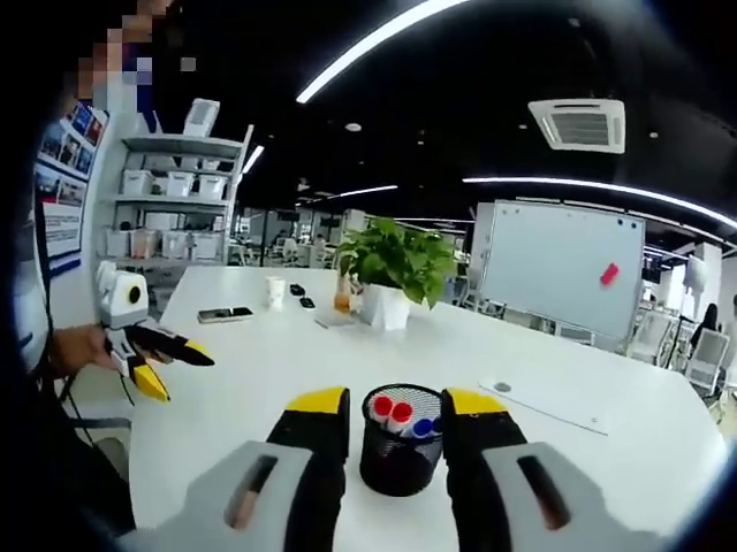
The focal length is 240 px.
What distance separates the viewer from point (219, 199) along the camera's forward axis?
5.666 ft

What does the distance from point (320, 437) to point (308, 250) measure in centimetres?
587.0

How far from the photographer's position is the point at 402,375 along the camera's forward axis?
0.45 m

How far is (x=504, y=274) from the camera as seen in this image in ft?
4.03

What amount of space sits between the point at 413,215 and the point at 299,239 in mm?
2738

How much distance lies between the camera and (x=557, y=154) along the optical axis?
2.25 m

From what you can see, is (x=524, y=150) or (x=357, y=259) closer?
(x=357, y=259)

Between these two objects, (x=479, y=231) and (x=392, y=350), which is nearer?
(x=392, y=350)

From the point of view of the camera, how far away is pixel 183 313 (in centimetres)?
51.9

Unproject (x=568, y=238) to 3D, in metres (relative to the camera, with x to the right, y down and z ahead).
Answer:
(0.918, -0.217, 0.951)

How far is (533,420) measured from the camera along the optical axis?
302 mm

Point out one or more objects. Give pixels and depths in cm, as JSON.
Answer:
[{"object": "phone", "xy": [225, 313], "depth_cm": 57.7}, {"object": "holder", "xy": [401, 454], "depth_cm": 16.6}, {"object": "flat white sheet", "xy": [541, 405], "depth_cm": 34.4}, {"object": "cup", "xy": [274, 290], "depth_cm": 72.1}]

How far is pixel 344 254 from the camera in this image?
771 millimetres

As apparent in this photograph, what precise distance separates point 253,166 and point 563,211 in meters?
5.43

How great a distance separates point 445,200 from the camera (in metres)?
5.08

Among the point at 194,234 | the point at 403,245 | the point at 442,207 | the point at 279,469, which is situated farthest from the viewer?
the point at 442,207

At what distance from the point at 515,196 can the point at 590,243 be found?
4102 mm

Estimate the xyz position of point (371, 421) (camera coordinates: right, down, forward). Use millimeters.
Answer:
(-12, 117, 178)
